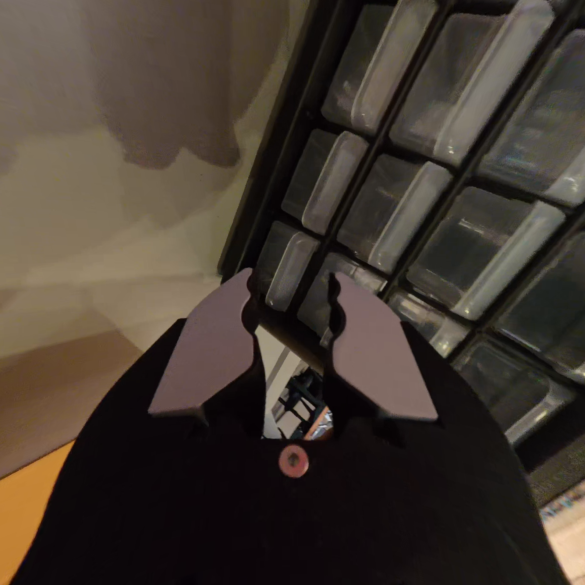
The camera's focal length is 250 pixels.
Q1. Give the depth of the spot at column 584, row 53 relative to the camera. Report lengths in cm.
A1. approx. 9.2 cm

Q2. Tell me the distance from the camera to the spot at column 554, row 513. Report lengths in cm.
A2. approx. 237.5 cm

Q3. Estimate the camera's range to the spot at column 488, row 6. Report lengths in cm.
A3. approx. 10.4 cm

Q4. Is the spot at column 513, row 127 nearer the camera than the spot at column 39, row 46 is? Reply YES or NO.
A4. NO

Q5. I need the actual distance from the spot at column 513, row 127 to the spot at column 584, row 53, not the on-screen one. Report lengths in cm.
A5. approx. 2.7 cm

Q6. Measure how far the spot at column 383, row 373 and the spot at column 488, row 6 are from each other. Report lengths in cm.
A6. approx. 15.9 cm

